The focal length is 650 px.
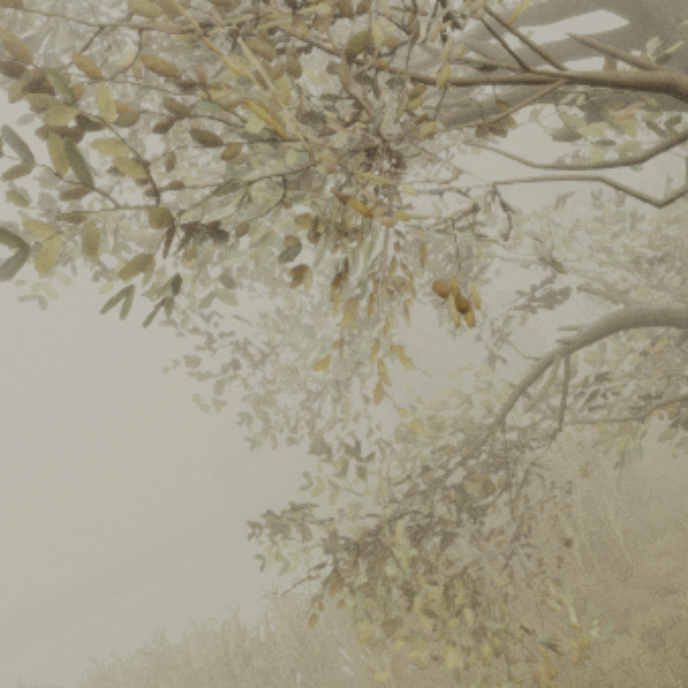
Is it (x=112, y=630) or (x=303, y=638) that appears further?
(x=112, y=630)

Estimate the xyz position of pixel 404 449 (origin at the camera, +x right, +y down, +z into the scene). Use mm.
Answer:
(770, 1357, 9145)

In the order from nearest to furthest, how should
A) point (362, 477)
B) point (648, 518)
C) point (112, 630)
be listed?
point (362, 477) < point (648, 518) < point (112, 630)

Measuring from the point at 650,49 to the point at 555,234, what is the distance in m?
4.38

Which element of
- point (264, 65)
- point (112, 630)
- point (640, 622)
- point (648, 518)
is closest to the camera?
point (264, 65)

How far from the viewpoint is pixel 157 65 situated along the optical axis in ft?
8.78

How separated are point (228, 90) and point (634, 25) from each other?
190 inches

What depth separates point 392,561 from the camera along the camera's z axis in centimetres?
705

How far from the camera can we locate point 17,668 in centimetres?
3322

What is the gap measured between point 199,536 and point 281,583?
16.9 metres

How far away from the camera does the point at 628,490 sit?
14.3 m

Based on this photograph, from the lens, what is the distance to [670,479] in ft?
48.1

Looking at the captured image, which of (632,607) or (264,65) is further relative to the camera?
(632,607)

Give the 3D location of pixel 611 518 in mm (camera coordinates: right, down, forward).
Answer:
(4427, 2824, 11850)

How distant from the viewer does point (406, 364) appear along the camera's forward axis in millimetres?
3390

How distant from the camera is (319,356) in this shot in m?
10.5

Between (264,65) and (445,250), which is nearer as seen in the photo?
(264,65)

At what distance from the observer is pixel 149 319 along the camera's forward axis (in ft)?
10.8

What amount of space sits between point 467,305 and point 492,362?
816 centimetres

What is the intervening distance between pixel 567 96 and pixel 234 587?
92.6ft
